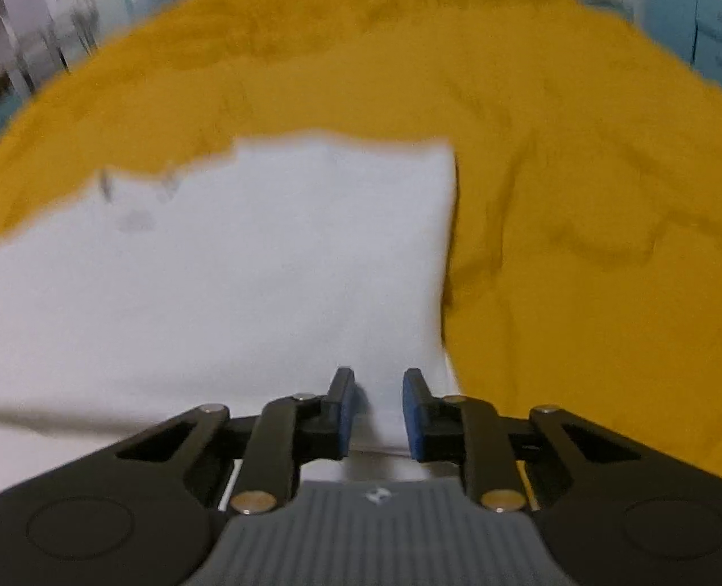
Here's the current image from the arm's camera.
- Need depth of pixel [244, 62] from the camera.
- Approximately 0.653m.
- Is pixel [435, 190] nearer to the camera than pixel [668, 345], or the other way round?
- Pixel [668, 345].
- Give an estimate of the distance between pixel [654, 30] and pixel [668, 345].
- Approximately 2.086m.
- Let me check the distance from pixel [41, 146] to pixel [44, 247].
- Approximately 0.503m.
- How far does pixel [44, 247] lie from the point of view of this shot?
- Approximately 0.326m.
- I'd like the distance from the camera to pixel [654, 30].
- Approximately 1.331m.
